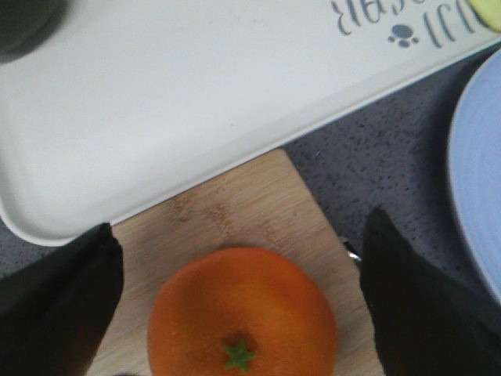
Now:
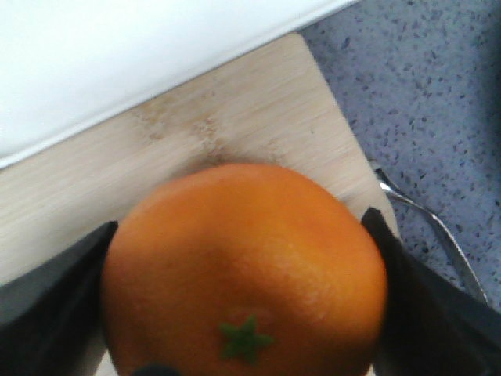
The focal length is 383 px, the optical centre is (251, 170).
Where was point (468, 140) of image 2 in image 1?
[415, 220]
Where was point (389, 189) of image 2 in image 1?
[356, 257]
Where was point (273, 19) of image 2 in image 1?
[265, 139]
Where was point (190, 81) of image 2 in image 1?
[208, 181]
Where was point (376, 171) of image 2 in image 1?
[344, 243]
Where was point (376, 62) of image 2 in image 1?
[341, 166]
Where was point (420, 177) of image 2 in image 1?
hidden
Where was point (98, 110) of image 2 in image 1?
[142, 203]
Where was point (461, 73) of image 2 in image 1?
[404, 172]
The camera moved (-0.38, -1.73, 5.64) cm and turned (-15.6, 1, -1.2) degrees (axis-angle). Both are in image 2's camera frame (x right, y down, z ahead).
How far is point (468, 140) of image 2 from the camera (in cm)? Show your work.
Same point in image 1: (415, 220)
Lens distortion: small
Without the rotation = (415, 220) rotated by (15.6, -1, 1.2) degrees = (407, 118)
Shift in x = 407 - 468 = -61 px
Pixels from centre = 407 - 251 = 156 px
Depth = (focal length * move right - pixels from centre * move ahead) / shift = (383 * (-0.38) - 156 * 5.64) / (-61) = (-145.54 - 879.84) / (-61) = -1025.38 / (-61) = 16.8 cm
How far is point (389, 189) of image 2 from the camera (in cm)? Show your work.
Same point in image 1: (356, 257)
Lens distortion: small
Without the rotation = (356, 257) rotated by (15.6, -1, 1.2) degrees = (346, 153)
Shift in x = 346 - 389 = -43 px
Pixels from centre = 346 - 251 = 95 px
Depth = (focal length * move right - pixels from centre * move ahead) / shift = (383 * (-0.38) - 95 * 5.64) / (-43) = (-145.54 - 535.8) / (-43) = -681.34 / (-43) = 15.8 cm
